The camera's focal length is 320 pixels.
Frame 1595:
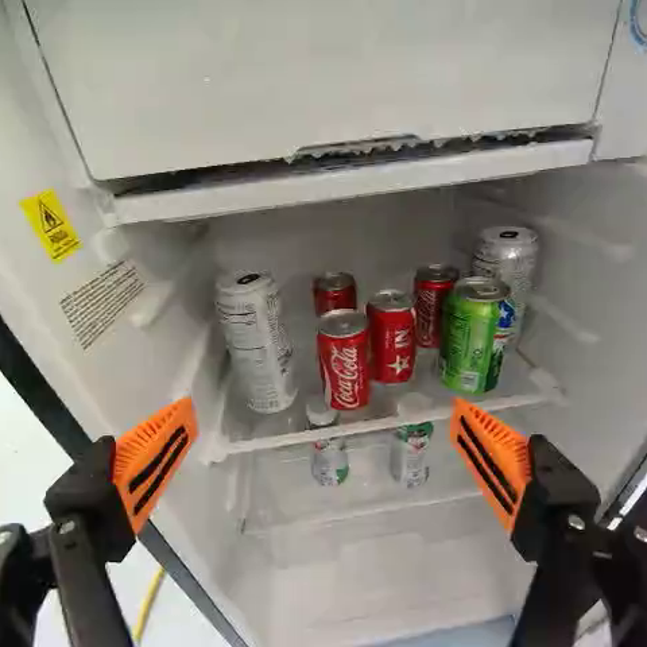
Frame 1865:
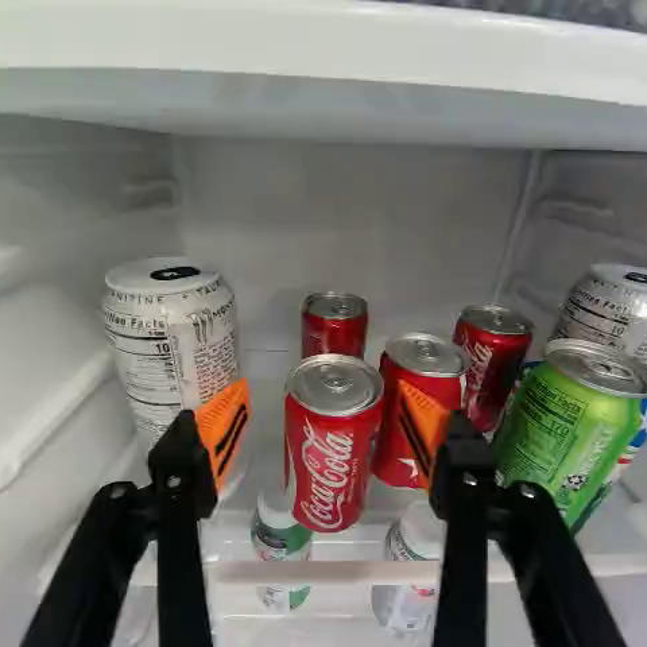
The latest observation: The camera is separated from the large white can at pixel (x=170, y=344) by 15.3 cm.
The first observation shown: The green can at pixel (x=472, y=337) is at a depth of 31.8 cm.
